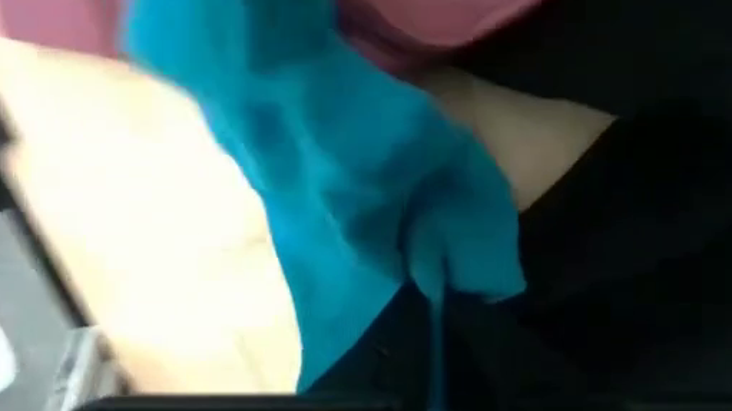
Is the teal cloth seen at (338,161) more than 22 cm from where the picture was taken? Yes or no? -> no
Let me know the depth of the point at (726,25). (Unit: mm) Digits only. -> 73
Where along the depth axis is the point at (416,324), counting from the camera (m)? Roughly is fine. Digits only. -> 0.08
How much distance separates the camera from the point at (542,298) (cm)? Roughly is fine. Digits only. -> 10
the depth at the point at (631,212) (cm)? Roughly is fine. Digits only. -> 9
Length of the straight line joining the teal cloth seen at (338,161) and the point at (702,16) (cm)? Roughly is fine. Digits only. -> 7
